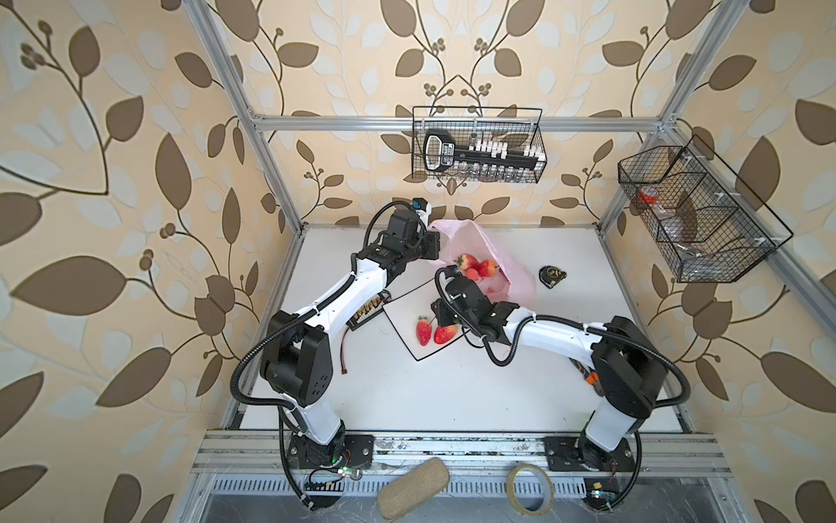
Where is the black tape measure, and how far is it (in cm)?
(550, 275), 104.5 cm
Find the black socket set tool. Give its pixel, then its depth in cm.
(441, 150), 85.6 cm
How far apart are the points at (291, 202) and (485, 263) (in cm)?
73.8
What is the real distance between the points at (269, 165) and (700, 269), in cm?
118.8
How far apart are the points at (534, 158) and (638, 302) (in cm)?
63.1
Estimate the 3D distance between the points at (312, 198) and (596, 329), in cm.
102.9
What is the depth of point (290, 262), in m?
1.190
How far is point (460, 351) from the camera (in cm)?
92.4
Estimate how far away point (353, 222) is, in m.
1.261
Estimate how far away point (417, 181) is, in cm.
112.2
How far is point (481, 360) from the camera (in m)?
0.888
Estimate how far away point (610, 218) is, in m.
1.195
